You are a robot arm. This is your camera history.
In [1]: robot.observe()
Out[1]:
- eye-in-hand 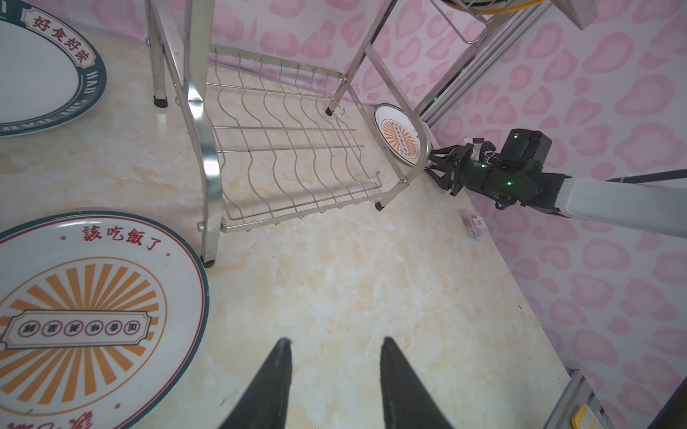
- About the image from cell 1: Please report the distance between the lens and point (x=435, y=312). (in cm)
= 41.4
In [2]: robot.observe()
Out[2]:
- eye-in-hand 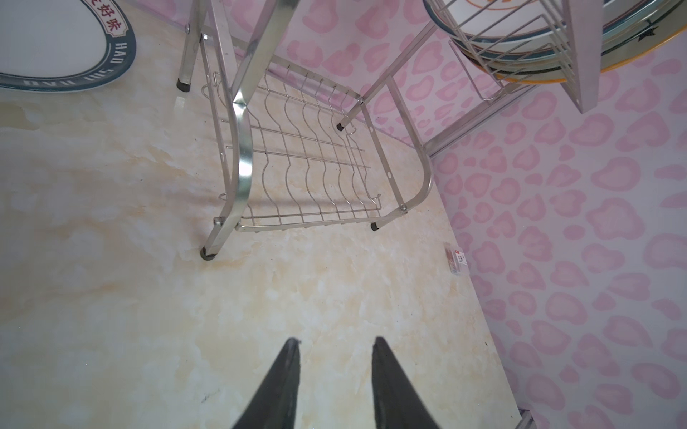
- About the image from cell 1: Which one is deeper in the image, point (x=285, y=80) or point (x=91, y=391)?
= point (x=285, y=80)
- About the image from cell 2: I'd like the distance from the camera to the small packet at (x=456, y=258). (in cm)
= 61.5
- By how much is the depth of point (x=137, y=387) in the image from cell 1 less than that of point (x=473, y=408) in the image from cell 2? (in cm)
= 26.6
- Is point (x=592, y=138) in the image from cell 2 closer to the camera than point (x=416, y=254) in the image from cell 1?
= no
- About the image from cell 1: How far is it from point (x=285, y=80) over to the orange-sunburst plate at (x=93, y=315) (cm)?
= 47.8
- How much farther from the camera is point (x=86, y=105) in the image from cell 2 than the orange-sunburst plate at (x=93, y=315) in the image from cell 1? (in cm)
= 4.9
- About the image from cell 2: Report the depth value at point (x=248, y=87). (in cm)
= 17.4
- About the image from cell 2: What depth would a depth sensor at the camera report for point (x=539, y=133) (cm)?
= 63.9
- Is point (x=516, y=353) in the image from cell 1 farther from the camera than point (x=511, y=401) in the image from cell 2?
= no
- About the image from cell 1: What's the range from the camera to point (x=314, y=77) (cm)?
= 54.8
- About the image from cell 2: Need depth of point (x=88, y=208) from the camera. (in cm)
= 22.4
